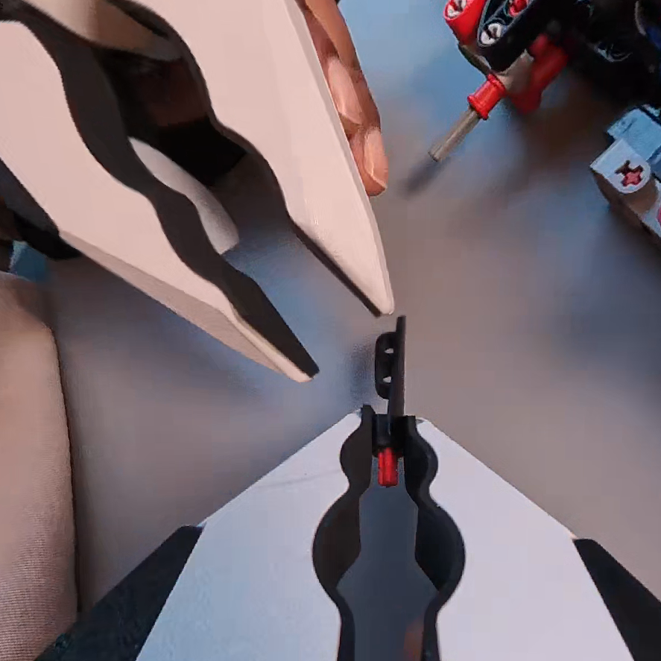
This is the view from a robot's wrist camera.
Please report the distance between the lens and the surface at (489, 598).
1: 2.9 inches
2: 4.6 inches
1: 2.9 inches
How far apart, point to point, are the surface at (0, 67) and the surface at (489, 598)?
1: 5.7 inches
2: 10.4 inches
3: 3.2 inches
1: 5.7 inches
Quick sanity check: the surface at (426, 534) more than 6 inches out from the camera?
1: Yes
2: No
2: No
Range to the surface at (0, 67)?
1: 1.8 inches
2: 10.7 inches
3: 5.9 inches
4: 3.3 inches
3: 5.9 inches
Give me the depth of the surface at (326, 238).
1: 5.2 inches
2: 37.8 inches
3: 10.1 inches
4: 19.6 inches
1: 5.2 inches
Report the point-to-point distance between the surface at (426, 534) and the surface at (326, 238).
1: 8.1 inches
2: 4.6 inches
3: 2.6 inches
3: 2.6 inches
